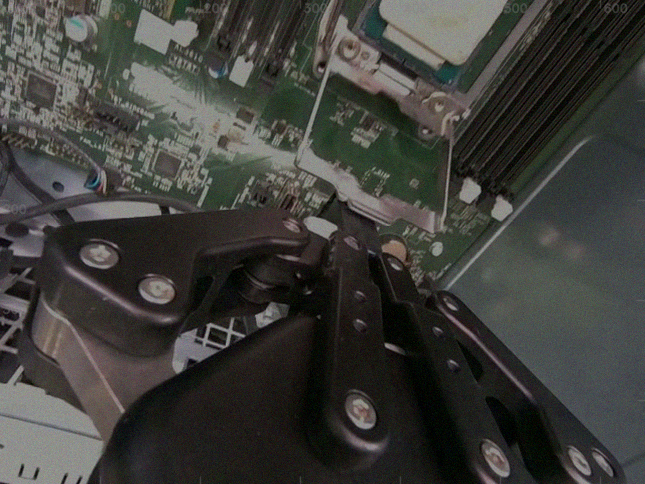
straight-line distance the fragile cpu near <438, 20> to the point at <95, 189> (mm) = 161
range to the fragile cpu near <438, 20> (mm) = 154
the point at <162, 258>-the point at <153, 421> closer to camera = point at <153, 421>
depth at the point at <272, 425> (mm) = 60
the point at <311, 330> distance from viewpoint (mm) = 84
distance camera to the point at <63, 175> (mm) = 204
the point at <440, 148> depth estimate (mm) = 192
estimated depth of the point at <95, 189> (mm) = 178
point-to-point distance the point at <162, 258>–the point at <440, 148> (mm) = 152
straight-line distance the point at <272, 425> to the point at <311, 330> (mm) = 26
